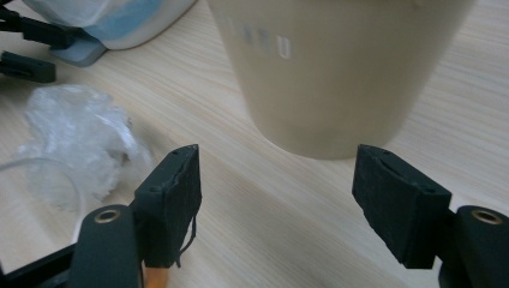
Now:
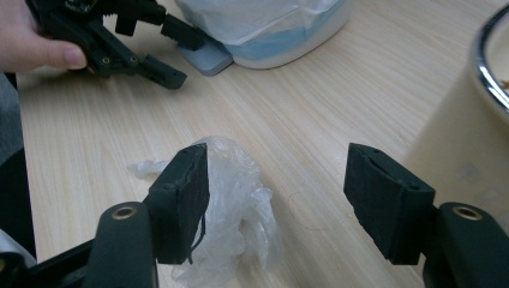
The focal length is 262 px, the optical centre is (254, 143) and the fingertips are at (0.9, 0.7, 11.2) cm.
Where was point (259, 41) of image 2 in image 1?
[112, 16]
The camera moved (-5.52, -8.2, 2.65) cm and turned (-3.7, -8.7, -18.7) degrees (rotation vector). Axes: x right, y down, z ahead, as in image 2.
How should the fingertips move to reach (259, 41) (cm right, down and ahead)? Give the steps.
In image 1: (112, 16)
Lens distortion: small
Without the rotation = (112, 16) rotated by (3.7, 8.7, 18.7) degrees = (204, -30)
Shift in y = -30 - 41 = -71 px
Pixels from centre = -30 - 143 = -173 px
Depth = (focal length * move down - pixels from centre * move ahead) / shift = (262 * (-8.2) - (-173) * 2.65) / (-71) = (-2148.4 - (-458.45)) / (-71) = -1689.95 / (-71) = 23.8 cm
Right of the camera = (x - centre x) * depth / focal length = (259 - 254) * 23.8 / 262 = 0.5 cm
Down from the camera = (y - centre y) * depth / focal length = (41 - 143) * 23.8 / 262 = -9.3 cm
Offset = (right, down, depth) - fingertips = (0.5, -9.3, 23.8) - (0.9, 0.7, 11.2) = (-0.4, -10.0, 12.6) cm
Between the fingers? no
